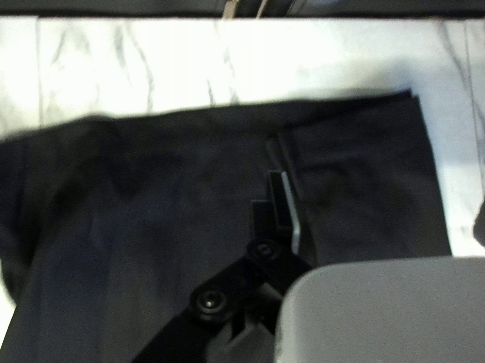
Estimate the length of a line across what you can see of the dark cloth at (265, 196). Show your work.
Physical size ≈ 28.5 cm
Edge pixels: (2, 268), (431, 151)
Apparent size = √((431 − 2)² + (268 − 151)²) = 445 px
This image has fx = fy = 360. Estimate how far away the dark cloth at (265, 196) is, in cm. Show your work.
Distance = focal length × physical size / apparent size = 360 × 28.5 / 445 = 23.1 cm
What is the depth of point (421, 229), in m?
0.25
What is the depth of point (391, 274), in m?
0.07
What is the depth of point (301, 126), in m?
0.24
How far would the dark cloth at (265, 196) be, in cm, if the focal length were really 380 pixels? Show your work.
Distance = focal length × physical size / apparent size = 380 × 28.5 / 445 = 24.3 cm
